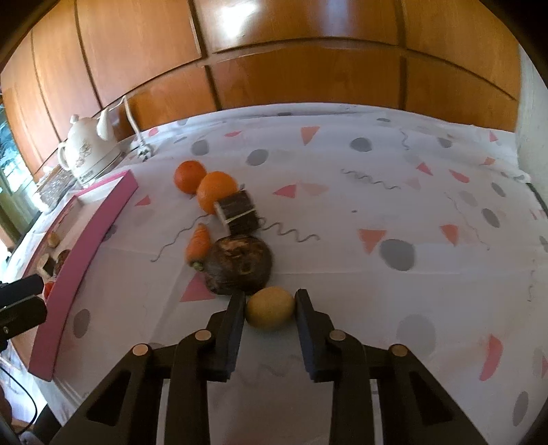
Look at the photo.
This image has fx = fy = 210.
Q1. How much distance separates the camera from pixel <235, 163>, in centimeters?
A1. approximately 25.6 cm

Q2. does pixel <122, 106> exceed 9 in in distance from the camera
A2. yes

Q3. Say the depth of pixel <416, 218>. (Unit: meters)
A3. approximately 0.154 m

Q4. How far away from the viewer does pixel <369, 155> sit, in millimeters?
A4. approximately 226 mm

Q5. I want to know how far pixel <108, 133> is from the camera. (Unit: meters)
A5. approximately 0.339 m

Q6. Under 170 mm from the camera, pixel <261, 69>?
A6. no

